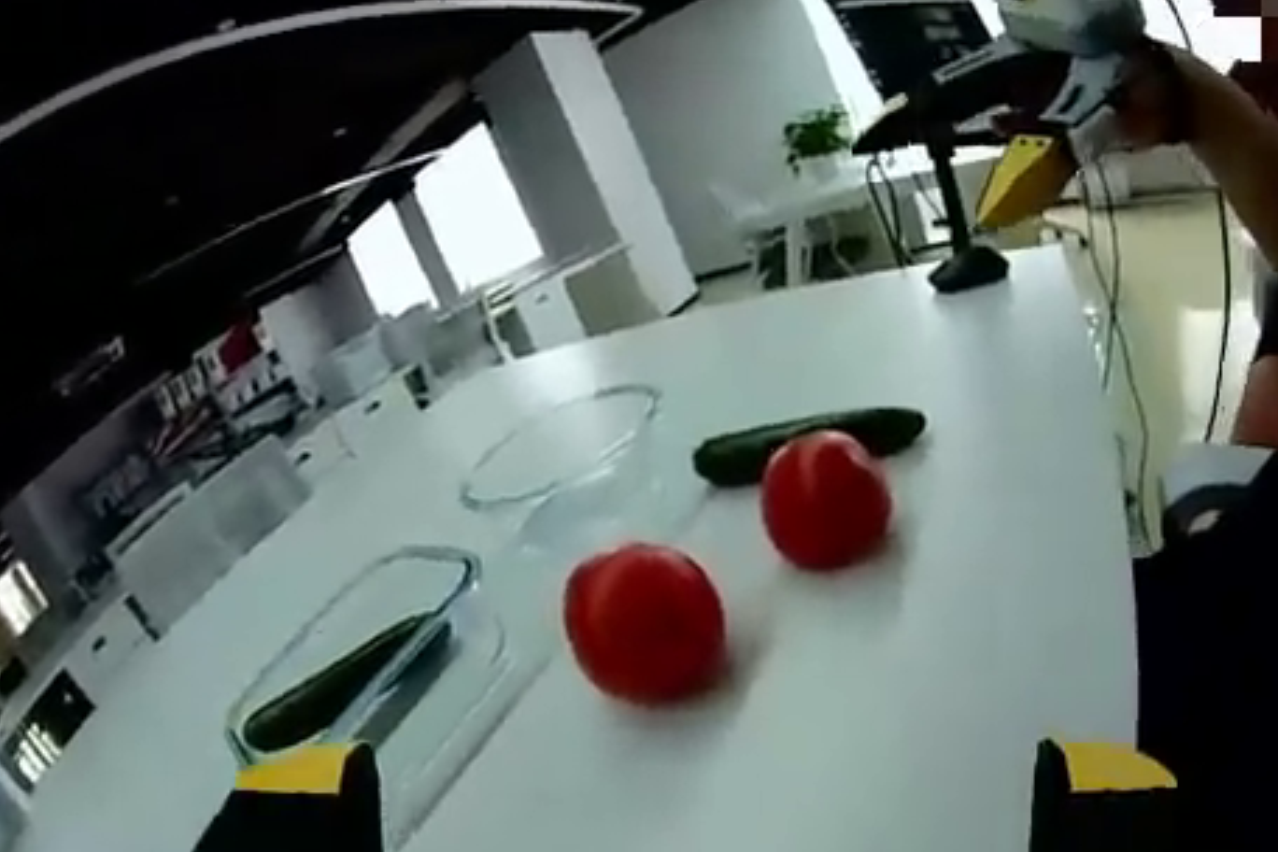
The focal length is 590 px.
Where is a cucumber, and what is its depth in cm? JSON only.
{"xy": [730, 458], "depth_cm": 39.3}
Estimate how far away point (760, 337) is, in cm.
67.4
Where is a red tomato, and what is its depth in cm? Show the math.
Position in the image: (643, 606)
Edge pixels: (564, 623), (724, 623)
Apparent size = 724 - 564 = 160 px
Actual size ≈ 7.0 cm
Distance from the camera = focal length * actual size / apparent size = 590 * 7.0 / 160 = 25.8 cm
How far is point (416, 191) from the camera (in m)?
5.129
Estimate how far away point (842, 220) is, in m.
2.347
